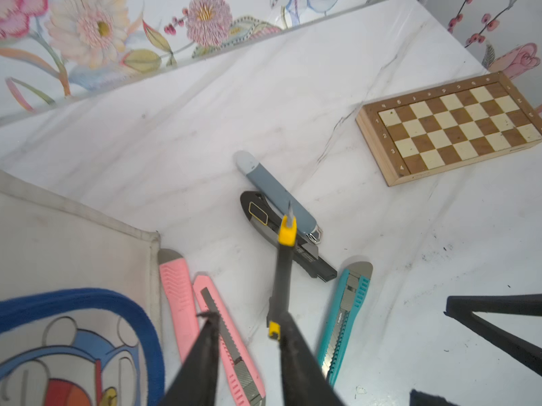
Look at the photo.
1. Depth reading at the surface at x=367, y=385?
I'd estimate 27 centimeters.
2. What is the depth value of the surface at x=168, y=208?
Maybe 32 centimeters.
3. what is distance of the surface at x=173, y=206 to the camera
It's 32 centimeters away.
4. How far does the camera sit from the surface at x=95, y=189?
Somewhere near 32 centimeters.
